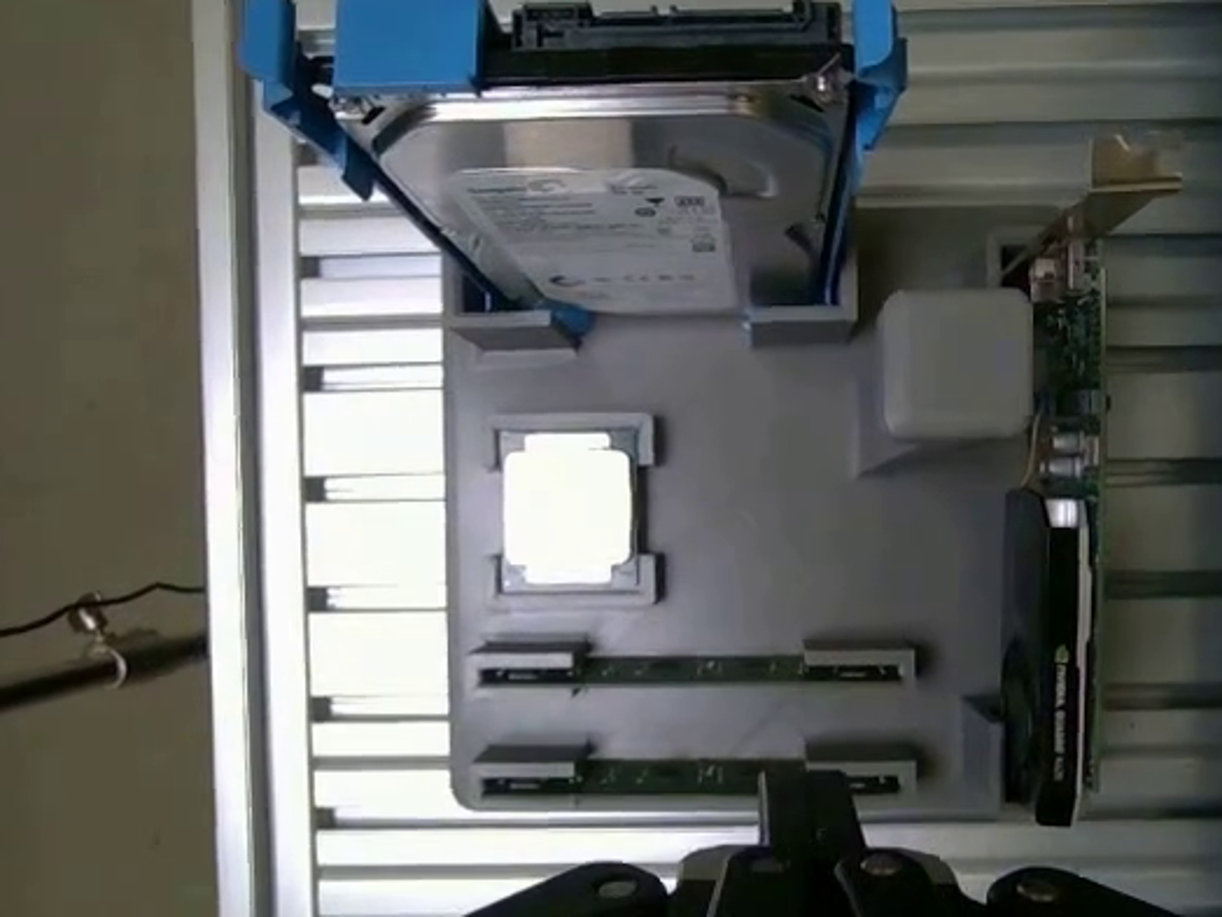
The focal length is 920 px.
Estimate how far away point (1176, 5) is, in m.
0.32
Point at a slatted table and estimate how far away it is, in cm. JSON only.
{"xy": [362, 878], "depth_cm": 33.2}
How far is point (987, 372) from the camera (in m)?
0.18
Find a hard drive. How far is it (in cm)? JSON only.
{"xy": [605, 222], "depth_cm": 22.7}
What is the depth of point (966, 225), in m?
0.32
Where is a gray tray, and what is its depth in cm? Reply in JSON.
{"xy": [735, 554], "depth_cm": 31.6}
